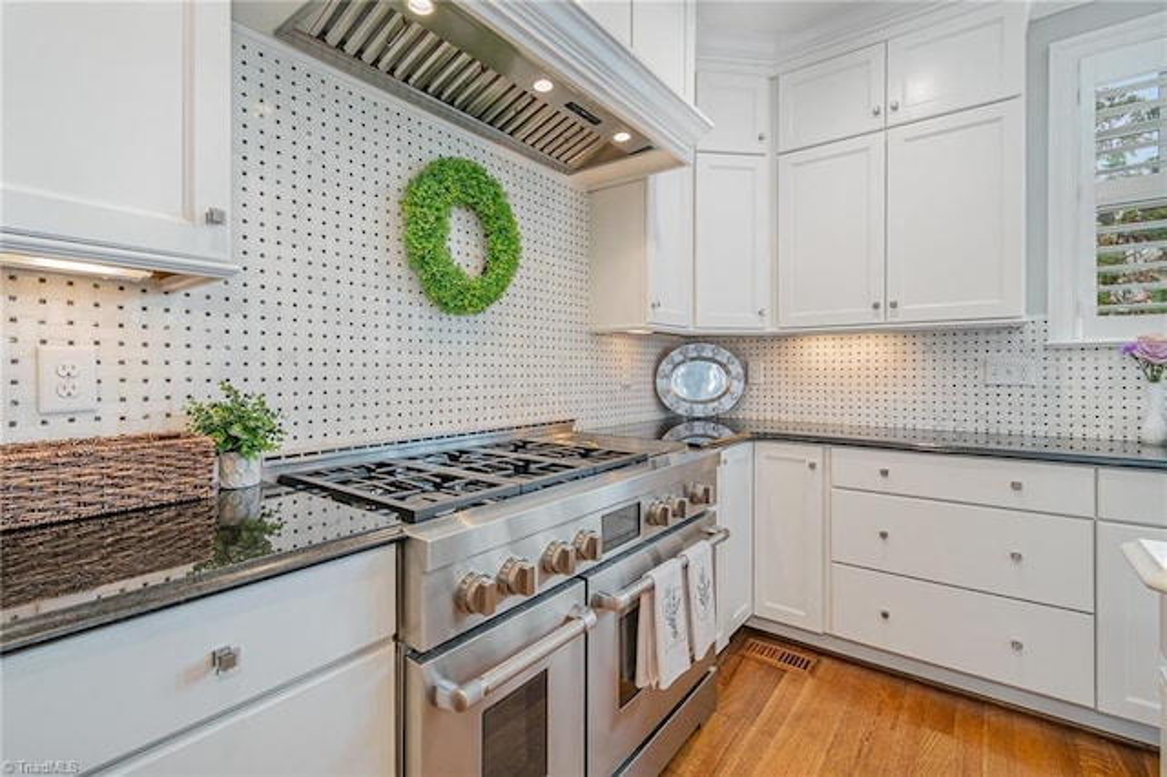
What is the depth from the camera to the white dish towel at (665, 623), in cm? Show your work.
Opposite edges: (671, 558), (667, 689)
Real size across the view ≈ 34.9 cm
Size in the image = √((671 − 667)² + (689 − 558)²) = 131 px
Focal length ≈ 550 px
Distance from the camera = focal length × real size / size in the image = 550 × 34.9 / 131 = 146.5 cm
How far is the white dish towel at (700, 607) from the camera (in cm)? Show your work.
Opposite edges: (698, 542), (704, 656)
Real size across the view ≈ 34.2 cm
Size in the image = √((704 − 698)² + (656 − 542)²) = 114 px
Distance from the camera = focal length × real size / size in the image = 550 × 34.2 / 114 = 165.0 cm
